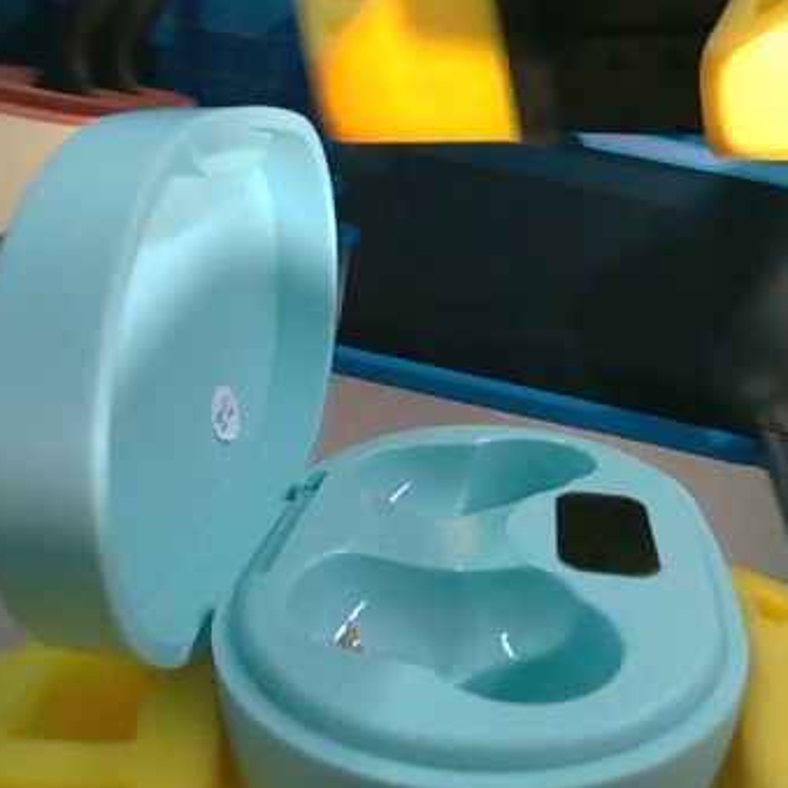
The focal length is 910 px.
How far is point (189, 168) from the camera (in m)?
0.072
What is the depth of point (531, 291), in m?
0.741
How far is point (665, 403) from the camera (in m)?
0.749
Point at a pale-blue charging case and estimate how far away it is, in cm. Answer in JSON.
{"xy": [475, 631], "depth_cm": 6.9}
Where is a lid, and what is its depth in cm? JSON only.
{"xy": [154, 352], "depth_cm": 7.0}
